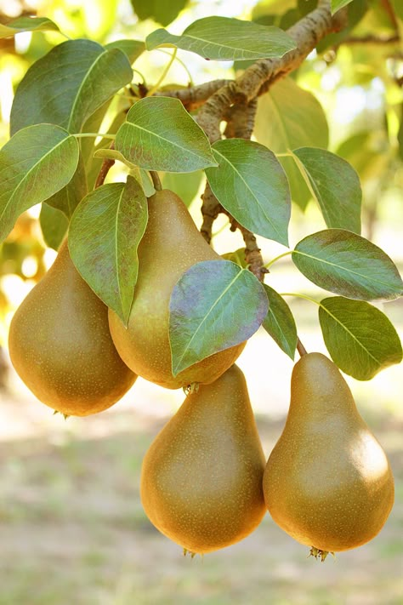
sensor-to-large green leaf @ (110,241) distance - 575 mm.
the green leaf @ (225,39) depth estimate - 621 mm.
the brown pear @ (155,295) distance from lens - 560 mm.
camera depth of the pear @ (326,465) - 608 mm.
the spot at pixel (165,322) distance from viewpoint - 555 mm.
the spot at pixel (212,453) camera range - 627 mm.
